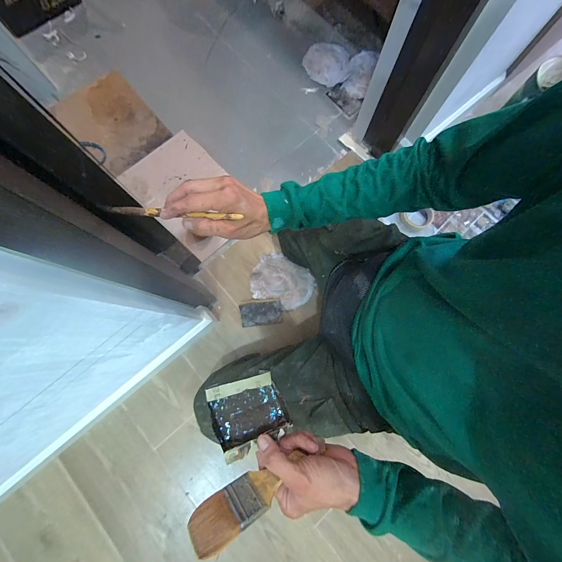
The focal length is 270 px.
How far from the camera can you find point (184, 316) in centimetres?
56.2

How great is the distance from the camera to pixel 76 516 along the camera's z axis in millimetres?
680

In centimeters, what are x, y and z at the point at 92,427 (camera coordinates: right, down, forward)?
(-49.7, 38.5, 70.8)

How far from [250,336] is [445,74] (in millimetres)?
828

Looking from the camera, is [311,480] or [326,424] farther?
[326,424]

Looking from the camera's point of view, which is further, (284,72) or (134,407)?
(284,72)

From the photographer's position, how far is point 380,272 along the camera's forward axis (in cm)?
47.2

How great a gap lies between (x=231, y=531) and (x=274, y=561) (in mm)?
610

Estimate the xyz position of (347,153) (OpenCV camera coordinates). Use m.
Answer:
(0.217, -0.416, 0.872)

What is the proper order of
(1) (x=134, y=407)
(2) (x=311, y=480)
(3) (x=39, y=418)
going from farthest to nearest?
(1) (x=134, y=407)
(3) (x=39, y=418)
(2) (x=311, y=480)

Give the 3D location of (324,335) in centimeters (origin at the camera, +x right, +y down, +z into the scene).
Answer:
(8.6, 10.8, 53.0)

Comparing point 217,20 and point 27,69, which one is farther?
point 217,20

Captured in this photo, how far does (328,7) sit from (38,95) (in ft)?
3.506

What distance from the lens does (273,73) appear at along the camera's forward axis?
945 mm

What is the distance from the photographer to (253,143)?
0.882 metres

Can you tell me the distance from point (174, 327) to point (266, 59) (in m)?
0.989

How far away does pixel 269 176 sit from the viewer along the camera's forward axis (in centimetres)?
86.7

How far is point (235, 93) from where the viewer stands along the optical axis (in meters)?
0.948

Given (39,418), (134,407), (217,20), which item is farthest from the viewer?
(217,20)

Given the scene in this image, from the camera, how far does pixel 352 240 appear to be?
1.811 ft

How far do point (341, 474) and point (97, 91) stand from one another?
1.238m

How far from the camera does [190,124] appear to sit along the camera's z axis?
0.907m

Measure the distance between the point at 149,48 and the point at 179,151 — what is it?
45.4 centimetres
